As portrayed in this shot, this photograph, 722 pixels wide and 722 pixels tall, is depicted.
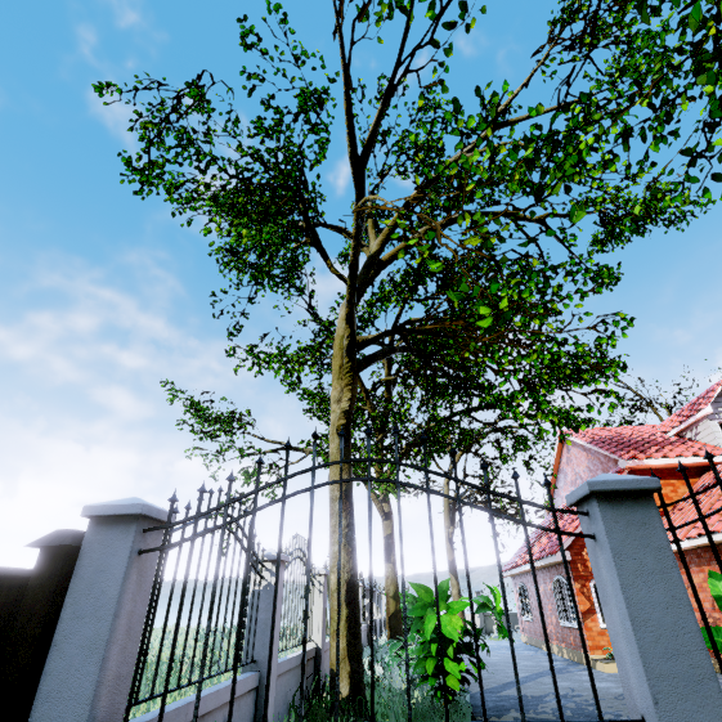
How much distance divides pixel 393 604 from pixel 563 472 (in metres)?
12.1

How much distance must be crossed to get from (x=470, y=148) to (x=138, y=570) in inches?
438

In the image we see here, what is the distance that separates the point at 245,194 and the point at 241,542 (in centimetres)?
918

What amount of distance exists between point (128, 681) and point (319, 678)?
635 cm

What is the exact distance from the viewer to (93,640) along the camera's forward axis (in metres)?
2.48

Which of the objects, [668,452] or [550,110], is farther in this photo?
[668,452]

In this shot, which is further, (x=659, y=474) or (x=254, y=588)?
(x=659, y=474)

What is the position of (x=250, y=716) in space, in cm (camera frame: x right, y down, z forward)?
(-125, 407, 469)

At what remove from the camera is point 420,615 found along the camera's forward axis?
7.52 meters

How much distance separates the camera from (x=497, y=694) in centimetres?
945

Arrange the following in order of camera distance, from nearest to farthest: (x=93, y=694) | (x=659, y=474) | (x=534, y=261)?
(x=93, y=694) < (x=534, y=261) < (x=659, y=474)

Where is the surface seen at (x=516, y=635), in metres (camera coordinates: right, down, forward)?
(9.26, 16.24, 23.75)

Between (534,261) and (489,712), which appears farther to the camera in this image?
(489,712)

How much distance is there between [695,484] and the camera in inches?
575

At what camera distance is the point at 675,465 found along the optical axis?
587 inches

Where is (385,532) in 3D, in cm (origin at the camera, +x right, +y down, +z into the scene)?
(106, 719, 1711)

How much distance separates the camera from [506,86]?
5.12m

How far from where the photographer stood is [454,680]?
736 centimetres

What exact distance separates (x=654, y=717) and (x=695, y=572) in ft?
45.1

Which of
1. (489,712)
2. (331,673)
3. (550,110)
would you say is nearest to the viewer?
(331,673)

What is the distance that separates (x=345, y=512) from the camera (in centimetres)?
811

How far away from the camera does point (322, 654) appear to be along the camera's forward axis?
7844 mm

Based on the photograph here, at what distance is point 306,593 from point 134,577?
3.84 ft
